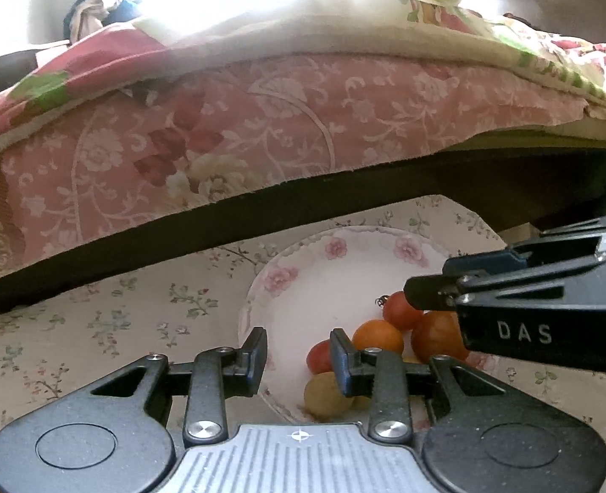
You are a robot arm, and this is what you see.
Give the pixel coordinates of the plate.
(300, 281)
